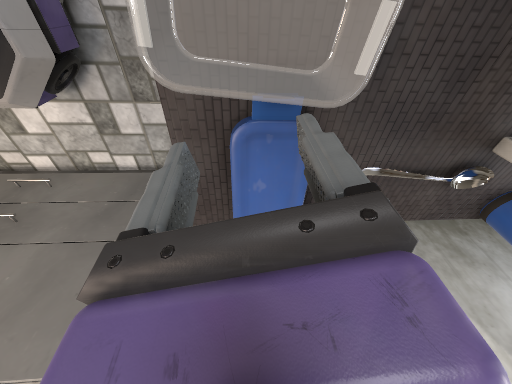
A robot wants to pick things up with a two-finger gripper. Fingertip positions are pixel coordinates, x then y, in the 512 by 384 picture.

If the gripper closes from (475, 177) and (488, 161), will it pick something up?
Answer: No

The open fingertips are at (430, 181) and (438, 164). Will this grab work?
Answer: Yes

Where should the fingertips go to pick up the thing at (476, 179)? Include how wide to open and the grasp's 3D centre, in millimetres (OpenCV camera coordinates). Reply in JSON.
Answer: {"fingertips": [[430, 180], [440, 165]], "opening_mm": 28, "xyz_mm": [251, -26, 298]}

